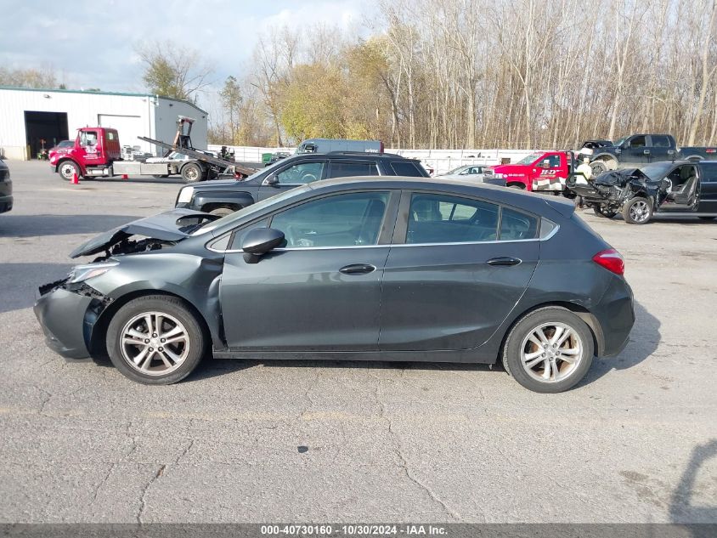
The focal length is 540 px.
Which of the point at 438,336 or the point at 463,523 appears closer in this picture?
the point at 463,523

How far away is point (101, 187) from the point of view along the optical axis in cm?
2321

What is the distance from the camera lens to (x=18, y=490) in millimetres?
2872

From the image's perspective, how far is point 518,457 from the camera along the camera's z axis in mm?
3368

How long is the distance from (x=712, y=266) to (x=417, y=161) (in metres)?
5.45

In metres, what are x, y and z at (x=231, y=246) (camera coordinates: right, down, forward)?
(-0.97, -0.18, 4.14)

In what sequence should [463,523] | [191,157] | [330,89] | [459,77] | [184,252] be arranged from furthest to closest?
[330,89] > [459,77] > [191,157] > [184,252] > [463,523]

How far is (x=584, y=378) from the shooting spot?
4.56 meters

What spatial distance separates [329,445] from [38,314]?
2.56m

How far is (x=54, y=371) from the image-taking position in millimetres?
4342

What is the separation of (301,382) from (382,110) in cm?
4878

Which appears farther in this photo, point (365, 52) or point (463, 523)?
point (365, 52)

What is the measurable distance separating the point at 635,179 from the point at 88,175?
75.3 ft

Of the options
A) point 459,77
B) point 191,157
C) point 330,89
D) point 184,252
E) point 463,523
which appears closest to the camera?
point 463,523

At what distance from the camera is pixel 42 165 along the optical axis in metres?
39.8

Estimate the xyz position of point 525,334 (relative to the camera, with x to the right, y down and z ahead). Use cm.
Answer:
(130, 51, 422)

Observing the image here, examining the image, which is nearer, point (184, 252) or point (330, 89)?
point (184, 252)

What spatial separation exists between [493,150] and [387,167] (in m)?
30.8

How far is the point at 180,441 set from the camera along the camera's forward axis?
3.42 m

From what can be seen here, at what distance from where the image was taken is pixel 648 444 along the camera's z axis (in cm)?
356

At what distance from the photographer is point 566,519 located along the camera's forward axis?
2817 mm

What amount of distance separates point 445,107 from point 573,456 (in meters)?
45.1

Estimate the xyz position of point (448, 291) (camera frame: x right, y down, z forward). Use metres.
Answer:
(0.69, 0.17, 4.11)
